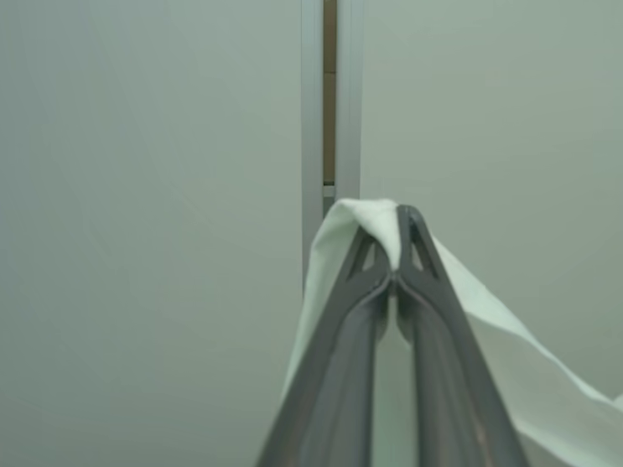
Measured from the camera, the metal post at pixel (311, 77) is 22.3 inches away.
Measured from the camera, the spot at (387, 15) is 22.6 inches away.
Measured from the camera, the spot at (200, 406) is 24.6 inches away.
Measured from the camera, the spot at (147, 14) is 20.0 inches away.
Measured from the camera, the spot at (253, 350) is 24.7 inches away.
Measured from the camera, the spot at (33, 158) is 20.2 inches away.
